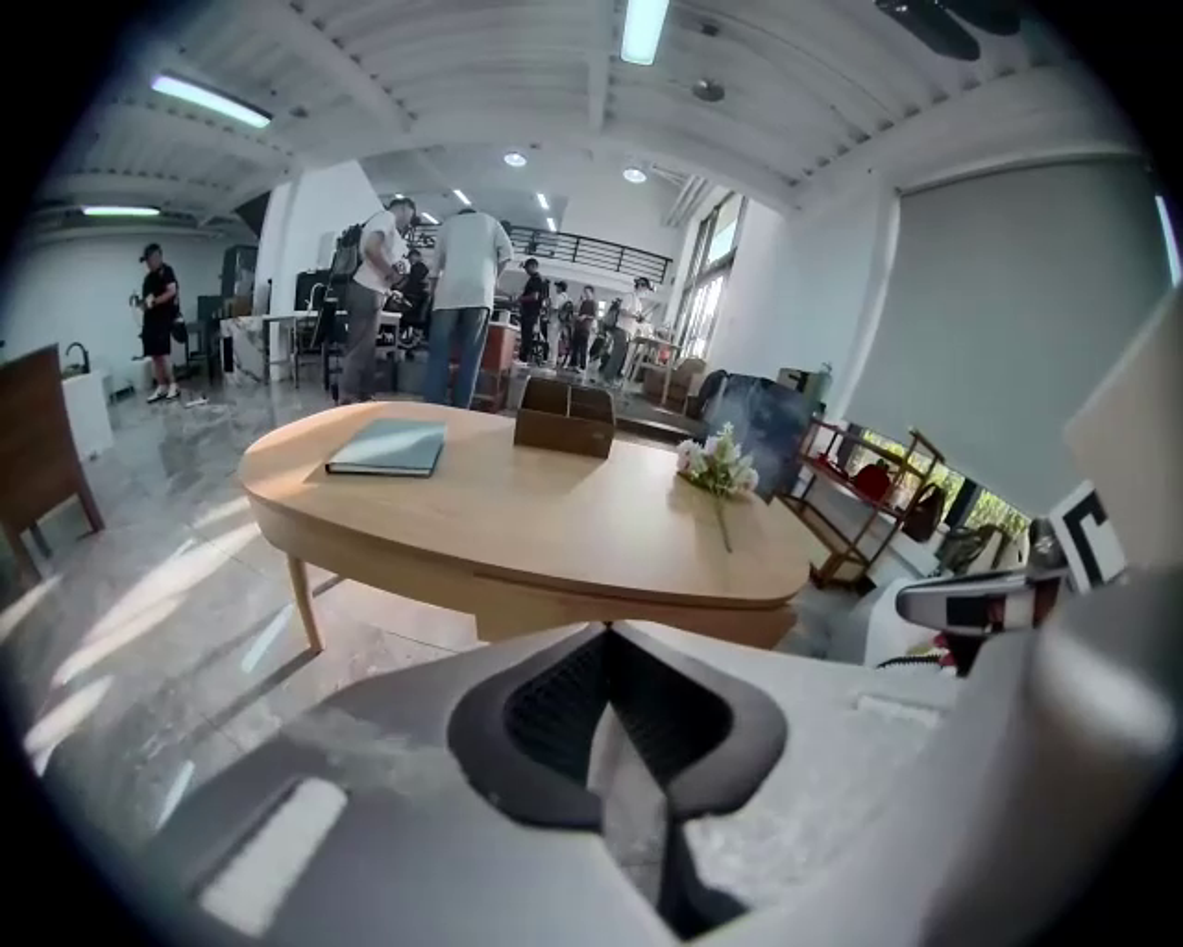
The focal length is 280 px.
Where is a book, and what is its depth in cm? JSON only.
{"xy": [389, 448], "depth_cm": 35.6}
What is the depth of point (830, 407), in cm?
140.2
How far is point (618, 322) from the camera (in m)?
3.222
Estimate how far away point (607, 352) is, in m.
3.569
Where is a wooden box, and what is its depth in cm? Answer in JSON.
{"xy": [557, 430], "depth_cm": 51.2}
